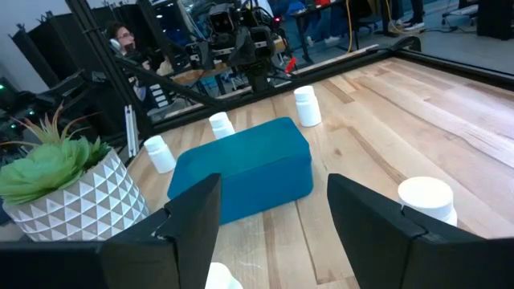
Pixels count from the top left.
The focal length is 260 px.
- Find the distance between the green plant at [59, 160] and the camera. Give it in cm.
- Depth: 29.8 cm.
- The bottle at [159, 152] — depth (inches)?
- Depth: 20.1 in.
